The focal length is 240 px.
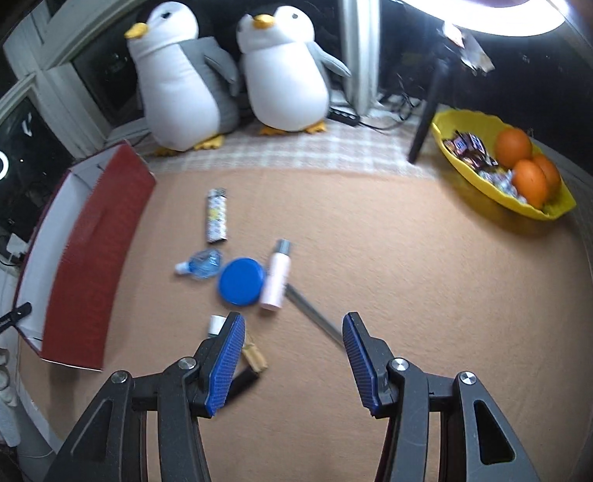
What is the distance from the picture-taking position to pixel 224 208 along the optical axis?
295 mm

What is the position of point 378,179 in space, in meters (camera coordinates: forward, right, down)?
(0.292, 0.105, -0.081)

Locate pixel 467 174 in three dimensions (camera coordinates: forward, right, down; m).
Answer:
(0.238, 0.215, -0.087)

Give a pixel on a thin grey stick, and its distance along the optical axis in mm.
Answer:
[314, 316], 219 mm

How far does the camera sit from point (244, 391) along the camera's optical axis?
185mm

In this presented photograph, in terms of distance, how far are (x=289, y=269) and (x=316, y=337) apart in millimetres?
74

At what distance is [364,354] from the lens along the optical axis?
0.078 meters

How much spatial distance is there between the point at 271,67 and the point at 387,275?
29.8 cm

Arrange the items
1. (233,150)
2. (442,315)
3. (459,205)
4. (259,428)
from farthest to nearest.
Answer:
(233,150), (459,205), (442,315), (259,428)

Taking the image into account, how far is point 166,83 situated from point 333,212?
0.312m

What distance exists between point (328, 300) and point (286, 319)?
0.044m

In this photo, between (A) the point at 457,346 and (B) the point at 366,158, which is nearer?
(A) the point at 457,346

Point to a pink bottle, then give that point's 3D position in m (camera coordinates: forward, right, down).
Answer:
(277,276), at (0.225, -0.018, 0.033)

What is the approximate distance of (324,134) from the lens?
0.349 meters

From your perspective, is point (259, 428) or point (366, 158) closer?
point (259, 428)

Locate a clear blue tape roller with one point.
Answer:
[200, 264]

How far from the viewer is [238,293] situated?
0.739 ft

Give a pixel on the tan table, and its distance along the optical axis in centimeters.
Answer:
(408, 258), 23.5 centimeters

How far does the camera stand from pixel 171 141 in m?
0.347

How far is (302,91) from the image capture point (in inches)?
11.33

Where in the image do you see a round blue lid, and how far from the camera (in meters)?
(242,282), 0.230 meters

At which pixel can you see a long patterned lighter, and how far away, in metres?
[216, 215], 0.281 metres

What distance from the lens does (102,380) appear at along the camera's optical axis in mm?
196
